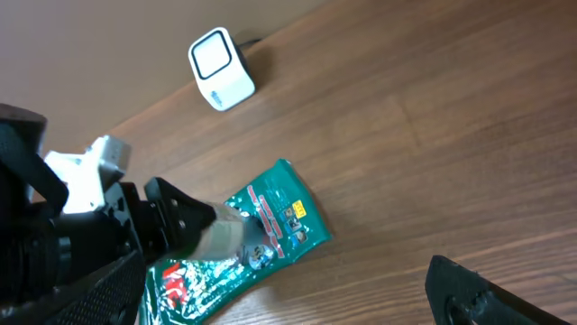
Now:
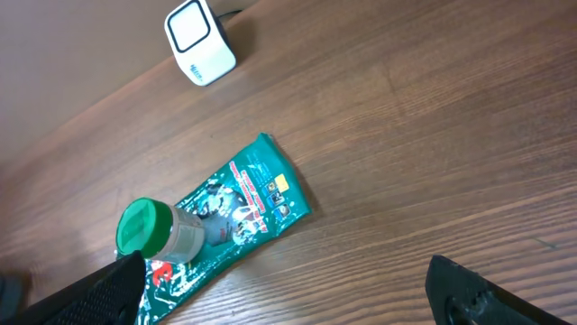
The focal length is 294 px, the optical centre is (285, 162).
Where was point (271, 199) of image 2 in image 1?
[289, 225]
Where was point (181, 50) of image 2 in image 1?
[203, 77]
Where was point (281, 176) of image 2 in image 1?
[299, 202]
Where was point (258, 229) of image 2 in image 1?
[274, 254]
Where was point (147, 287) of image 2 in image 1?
[161, 309]
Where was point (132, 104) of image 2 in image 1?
[153, 126]
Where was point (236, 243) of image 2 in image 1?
[252, 267]
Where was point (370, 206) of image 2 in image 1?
[388, 235]
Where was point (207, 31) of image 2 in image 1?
[229, 60]
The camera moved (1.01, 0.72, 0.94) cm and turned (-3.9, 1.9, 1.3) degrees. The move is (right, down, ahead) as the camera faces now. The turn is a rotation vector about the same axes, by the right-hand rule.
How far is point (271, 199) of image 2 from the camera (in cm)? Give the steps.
In image 1: (289, 225)
Lens distortion: small
Without the rotation = (289, 225) rotated by (3.9, -1.9, -1.3) degrees = (280, 204)
Parallax in x = 280 - 271 = 9 px, too small to triangulate
Depth by eye ~ 34.4 cm
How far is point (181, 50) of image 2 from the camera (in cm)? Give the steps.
In image 1: (203, 77)
Lens distortion: small
Without the rotation = (203, 77) rotated by (3.9, -1.9, -1.3) degrees = (188, 56)
Parallax in x = 188 - 181 = 7 px, too small to triangulate
Depth by eye ~ 49.0 cm
